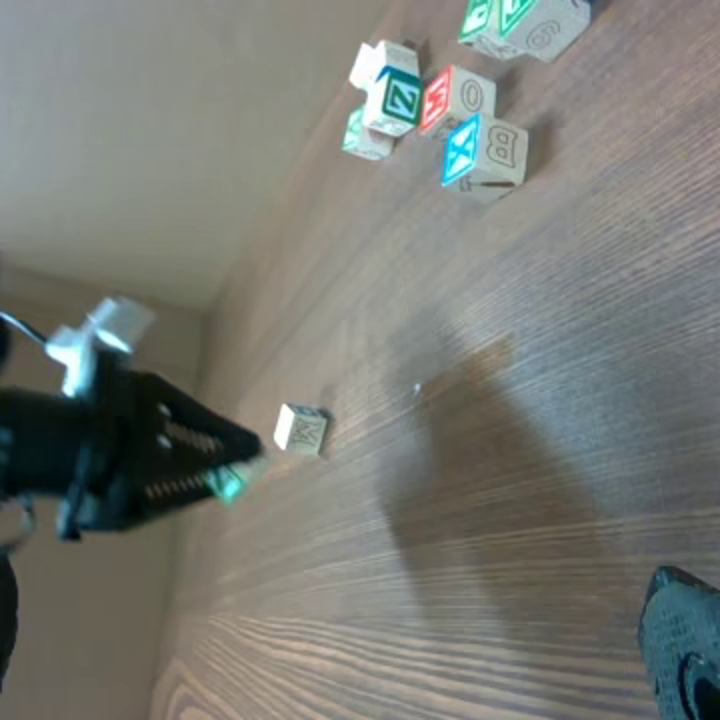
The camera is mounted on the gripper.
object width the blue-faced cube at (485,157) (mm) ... 43
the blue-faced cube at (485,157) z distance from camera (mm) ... 314
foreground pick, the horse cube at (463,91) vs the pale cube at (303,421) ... horse cube
